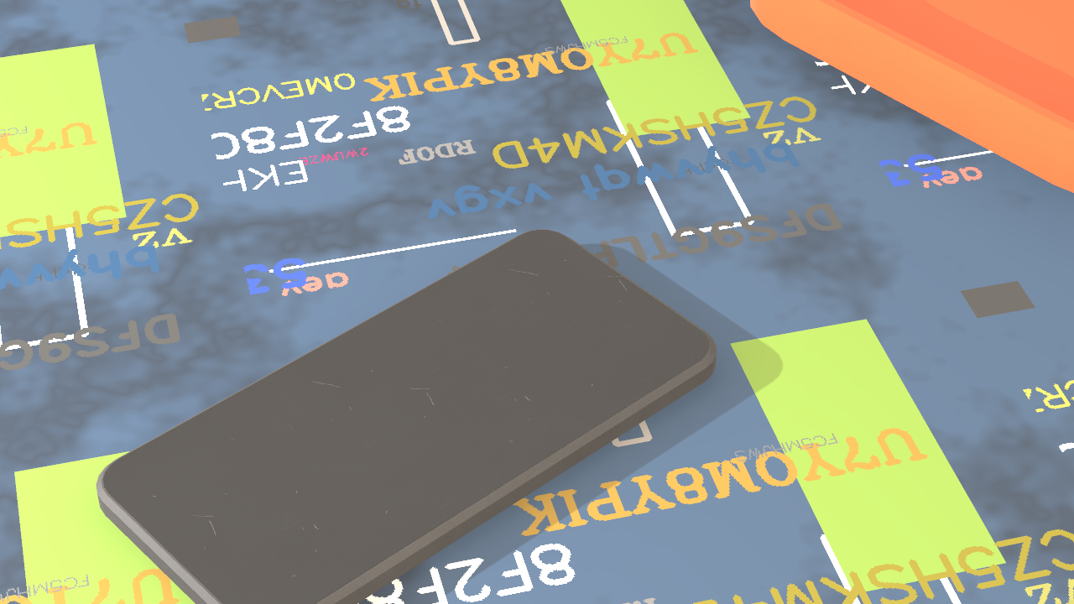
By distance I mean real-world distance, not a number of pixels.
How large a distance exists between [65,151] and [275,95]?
70 millimetres

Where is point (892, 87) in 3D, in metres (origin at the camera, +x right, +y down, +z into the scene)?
(0.114, -0.069, 0.694)

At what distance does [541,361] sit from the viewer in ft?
1.93

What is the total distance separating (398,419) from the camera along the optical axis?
57.2 cm

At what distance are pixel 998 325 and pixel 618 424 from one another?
11.8 cm

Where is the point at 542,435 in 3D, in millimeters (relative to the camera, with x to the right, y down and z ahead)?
(1, 35, 567)

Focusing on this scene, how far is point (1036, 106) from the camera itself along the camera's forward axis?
655mm

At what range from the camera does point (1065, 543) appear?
1.797 feet

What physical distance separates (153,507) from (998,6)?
13.67 inches

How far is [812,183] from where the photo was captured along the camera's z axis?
2.172 ft

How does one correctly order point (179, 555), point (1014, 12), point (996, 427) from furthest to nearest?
point (1014, 12), point (996, 427), point (179, 555)

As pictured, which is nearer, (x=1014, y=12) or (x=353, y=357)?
(x=353, y=357)

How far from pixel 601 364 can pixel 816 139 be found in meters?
0.13

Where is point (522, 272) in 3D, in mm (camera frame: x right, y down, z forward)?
(-4, -8, 618)

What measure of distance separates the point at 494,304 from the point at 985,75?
0.20 meters

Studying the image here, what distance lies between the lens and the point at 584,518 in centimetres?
55.5

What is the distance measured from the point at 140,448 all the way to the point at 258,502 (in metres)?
0.04

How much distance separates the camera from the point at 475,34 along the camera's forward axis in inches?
28.55

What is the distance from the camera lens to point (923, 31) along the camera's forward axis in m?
0.72

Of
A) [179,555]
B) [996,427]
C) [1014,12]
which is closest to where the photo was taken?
[179,555]

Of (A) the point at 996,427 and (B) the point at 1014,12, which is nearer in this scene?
(A) the point at 996,427

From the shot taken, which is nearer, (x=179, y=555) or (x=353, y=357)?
(x=179, y=555)

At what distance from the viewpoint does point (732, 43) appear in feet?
2.36
